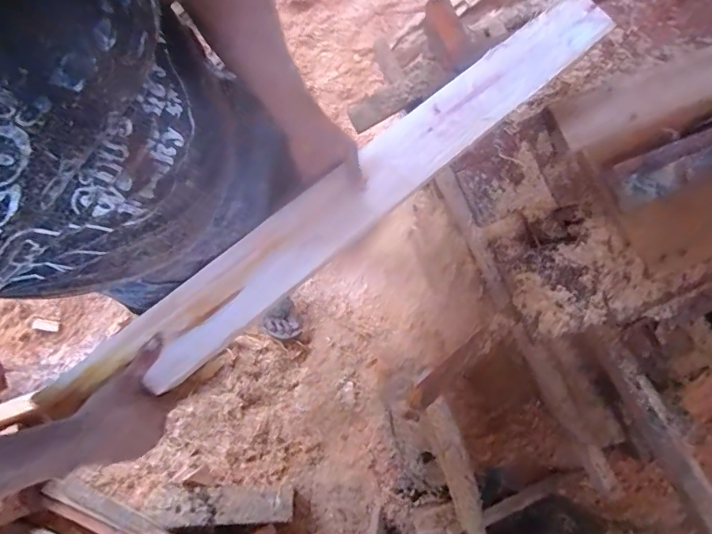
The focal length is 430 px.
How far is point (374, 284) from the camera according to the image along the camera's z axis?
1264 millimetres

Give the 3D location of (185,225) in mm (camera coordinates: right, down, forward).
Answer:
(-163, -40, 415)

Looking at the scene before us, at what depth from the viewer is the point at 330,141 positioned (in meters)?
0.579

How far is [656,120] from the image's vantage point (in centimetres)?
71.5

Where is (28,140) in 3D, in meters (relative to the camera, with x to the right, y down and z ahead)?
(-0.166, -0.064, 0.219)

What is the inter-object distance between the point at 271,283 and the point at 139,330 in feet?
0.574

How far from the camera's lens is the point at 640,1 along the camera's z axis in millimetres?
812

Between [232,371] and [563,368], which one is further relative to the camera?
[232,371]

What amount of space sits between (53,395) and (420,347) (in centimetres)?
84.0

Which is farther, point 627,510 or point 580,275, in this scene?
point 627,510

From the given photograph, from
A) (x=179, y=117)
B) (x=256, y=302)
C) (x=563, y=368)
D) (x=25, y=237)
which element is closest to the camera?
(x=25, y=237)

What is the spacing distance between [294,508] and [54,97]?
3.895 feet

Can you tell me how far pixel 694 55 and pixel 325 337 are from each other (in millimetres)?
1014

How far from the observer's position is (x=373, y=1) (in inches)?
56.20

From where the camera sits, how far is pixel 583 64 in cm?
79.4

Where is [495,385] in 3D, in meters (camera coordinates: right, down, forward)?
(0.351, 0.297, 1.099)

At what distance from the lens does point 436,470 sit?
895 mm

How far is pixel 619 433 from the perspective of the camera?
0.767 meters

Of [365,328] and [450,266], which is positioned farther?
[365,328]

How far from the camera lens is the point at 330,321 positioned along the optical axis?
1.235 metres

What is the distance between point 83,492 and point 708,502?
135.2 cm

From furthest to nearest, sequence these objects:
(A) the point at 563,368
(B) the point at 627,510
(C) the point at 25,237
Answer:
1. (B) the point at 627,510
2. (A) the point at 563,368
3. (C) the point at 25,237

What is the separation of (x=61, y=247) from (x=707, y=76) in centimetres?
96.5
